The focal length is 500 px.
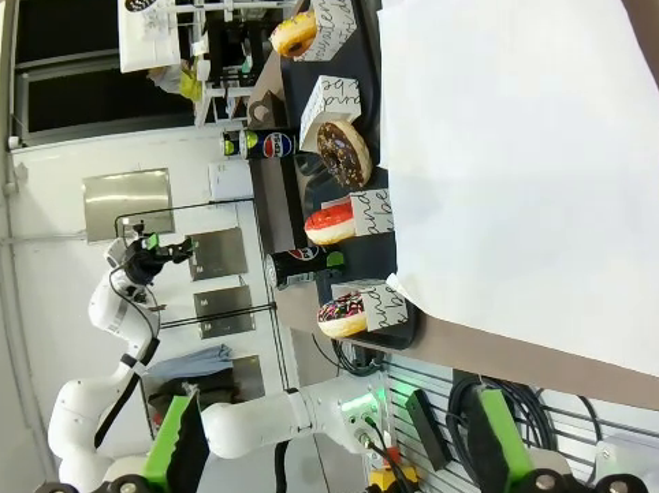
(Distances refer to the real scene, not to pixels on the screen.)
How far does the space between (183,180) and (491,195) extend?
2992 millimetres

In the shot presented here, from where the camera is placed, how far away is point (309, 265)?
2.444 feet

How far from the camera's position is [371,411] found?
1.05m

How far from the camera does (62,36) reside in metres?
3.11

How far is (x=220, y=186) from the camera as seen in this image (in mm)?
3236

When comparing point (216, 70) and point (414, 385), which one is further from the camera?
point (216, 70)

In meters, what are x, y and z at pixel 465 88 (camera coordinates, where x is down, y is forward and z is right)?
(-0.138, 0.405, 0.118)

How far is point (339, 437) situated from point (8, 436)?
219.1cm

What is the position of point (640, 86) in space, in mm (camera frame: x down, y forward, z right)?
(-94, 237, 180)

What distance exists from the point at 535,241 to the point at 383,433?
0.80 m

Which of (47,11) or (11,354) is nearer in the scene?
(11,354)

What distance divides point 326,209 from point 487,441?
51.2cm

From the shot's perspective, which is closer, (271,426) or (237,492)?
(271,426)

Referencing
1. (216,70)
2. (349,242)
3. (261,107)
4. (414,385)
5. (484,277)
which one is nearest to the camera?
(484,277)

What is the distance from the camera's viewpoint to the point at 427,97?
1.456ft

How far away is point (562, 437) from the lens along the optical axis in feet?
1.80

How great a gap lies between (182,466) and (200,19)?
2.46 m

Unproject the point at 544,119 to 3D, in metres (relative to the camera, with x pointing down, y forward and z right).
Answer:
(-0.092, 0.326, 0.155)

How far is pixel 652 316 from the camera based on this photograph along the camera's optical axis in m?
0.24

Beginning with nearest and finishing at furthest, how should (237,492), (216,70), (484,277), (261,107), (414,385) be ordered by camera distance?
(484,277), (414,385), (261,107), (216,70), (237,492)

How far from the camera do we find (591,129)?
286 mm

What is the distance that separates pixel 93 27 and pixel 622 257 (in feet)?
12.79

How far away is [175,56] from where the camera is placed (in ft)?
7.00
